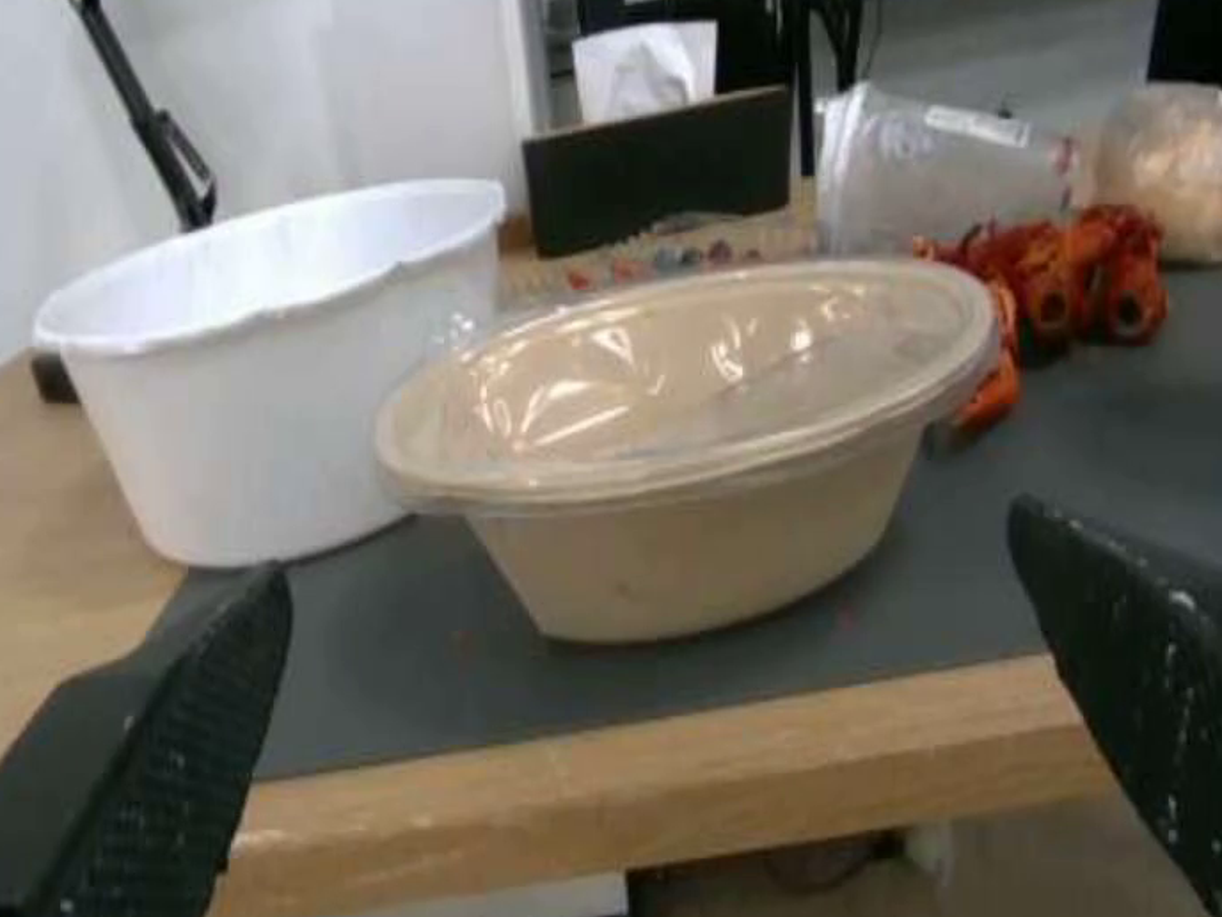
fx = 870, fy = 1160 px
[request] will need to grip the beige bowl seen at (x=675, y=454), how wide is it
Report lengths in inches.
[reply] 6
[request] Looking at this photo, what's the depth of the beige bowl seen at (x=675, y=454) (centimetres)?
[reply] 23
